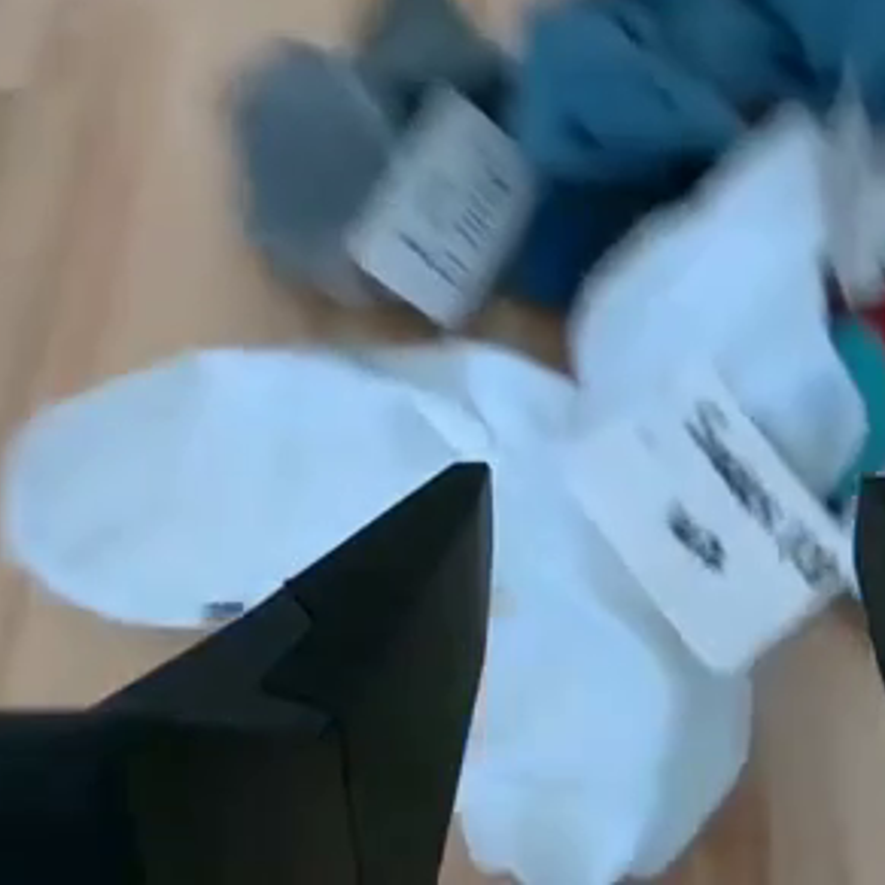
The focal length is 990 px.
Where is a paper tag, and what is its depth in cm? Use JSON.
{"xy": [445, 217], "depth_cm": 24.3}
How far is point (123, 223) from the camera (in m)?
0.283
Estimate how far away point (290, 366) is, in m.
0.244
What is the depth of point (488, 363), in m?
0.242
